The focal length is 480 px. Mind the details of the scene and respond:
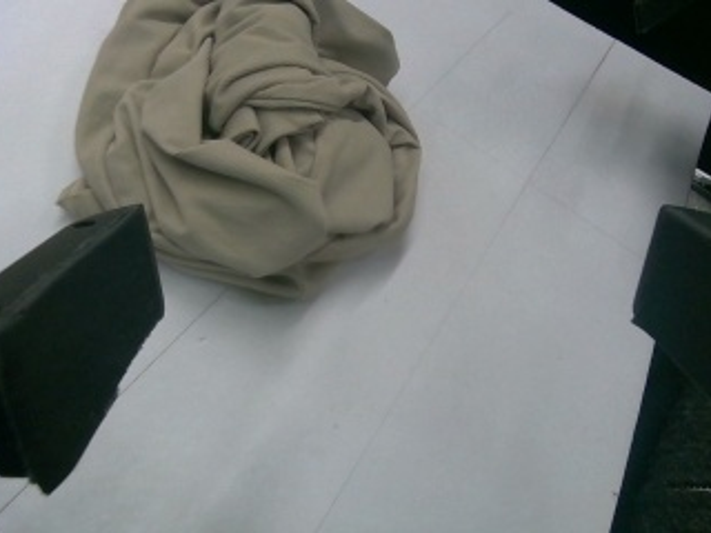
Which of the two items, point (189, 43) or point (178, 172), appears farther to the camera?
point (189, 43)

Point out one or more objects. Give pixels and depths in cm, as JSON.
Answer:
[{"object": "cloth", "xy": [254, 143], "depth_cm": 20.1}]

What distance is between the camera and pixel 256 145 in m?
0.201

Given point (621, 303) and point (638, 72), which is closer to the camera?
point (621, 303)

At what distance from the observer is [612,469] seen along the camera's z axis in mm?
223

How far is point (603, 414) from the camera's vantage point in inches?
9.36

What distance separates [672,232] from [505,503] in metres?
0.162

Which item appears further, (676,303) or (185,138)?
(185,138)

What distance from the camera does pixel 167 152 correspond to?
0.631ft

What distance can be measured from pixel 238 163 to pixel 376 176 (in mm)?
68

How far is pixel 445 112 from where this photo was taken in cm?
33.1

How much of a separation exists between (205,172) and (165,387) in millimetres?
88

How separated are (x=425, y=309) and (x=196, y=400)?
0.378ft

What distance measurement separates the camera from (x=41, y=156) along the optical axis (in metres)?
0.237

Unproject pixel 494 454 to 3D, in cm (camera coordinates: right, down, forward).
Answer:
(6.2, 8.4, 21.3)

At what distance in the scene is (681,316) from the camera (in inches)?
3.13

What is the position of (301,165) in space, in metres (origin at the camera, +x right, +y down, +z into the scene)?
(-0.023, -0.043, 0.207)

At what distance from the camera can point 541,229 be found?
29.5 centimetres
